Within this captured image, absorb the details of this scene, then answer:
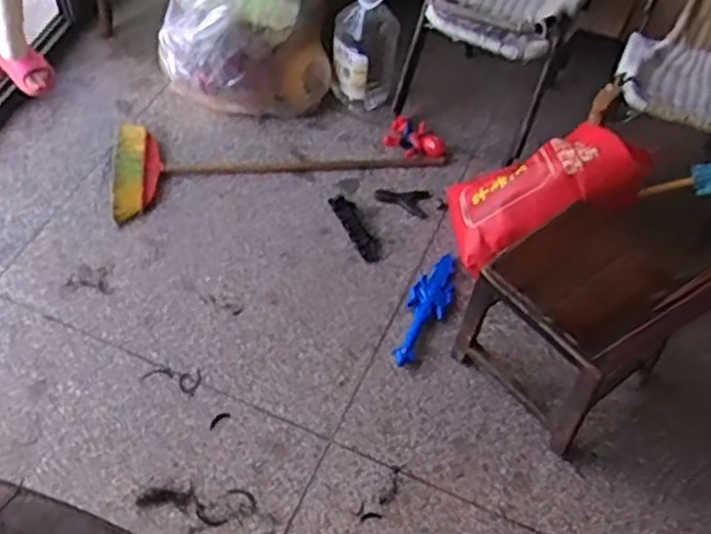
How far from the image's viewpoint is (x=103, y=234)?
1758 mm

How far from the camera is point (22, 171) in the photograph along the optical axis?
1878mm

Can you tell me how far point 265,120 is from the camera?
2027 mm

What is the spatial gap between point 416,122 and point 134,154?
2.482ft

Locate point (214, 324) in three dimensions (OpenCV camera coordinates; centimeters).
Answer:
(-32.8, 13.8, 162.6)

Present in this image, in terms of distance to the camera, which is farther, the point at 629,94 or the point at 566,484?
the point at 629,94

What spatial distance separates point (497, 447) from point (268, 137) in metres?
1.04

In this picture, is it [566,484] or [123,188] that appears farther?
[123,188]

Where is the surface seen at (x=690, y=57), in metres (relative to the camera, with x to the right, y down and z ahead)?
(0.785, -0.481, 1.840)

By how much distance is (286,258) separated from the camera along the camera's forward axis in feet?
5.77

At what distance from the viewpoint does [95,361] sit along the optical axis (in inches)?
60.48

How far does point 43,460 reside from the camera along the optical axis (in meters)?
1.40

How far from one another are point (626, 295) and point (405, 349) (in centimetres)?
47.5

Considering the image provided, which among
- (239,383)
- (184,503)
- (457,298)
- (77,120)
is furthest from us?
(77,120)

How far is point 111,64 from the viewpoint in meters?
2.18

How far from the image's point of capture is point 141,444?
1428 mm

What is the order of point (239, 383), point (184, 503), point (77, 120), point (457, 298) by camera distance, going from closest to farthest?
point (184, 503), point (239, 383), point (457, 298), point (77, 120)

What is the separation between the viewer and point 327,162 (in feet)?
6.49

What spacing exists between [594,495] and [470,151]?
99.9 centimetres

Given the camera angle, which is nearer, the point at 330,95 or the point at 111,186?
the point at 111,186

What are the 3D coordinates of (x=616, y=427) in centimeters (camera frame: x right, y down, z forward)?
(56.7, 35.6, 157.3)

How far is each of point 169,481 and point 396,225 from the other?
86.7cm

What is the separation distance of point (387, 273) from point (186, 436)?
0.63 m
